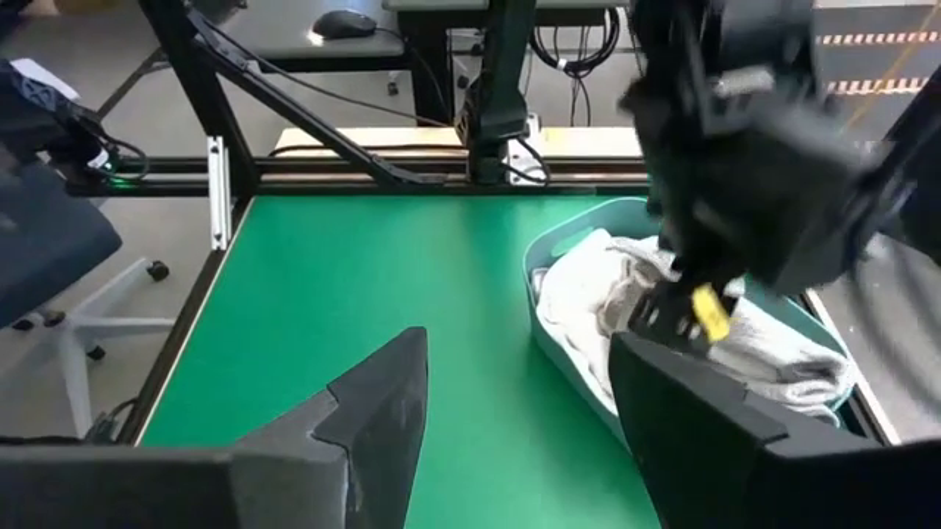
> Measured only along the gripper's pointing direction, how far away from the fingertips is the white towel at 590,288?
About 32.0 cm along the axis.
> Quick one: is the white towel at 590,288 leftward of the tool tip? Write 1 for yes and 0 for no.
0
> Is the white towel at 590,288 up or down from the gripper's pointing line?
It's down in the gripper's frame.
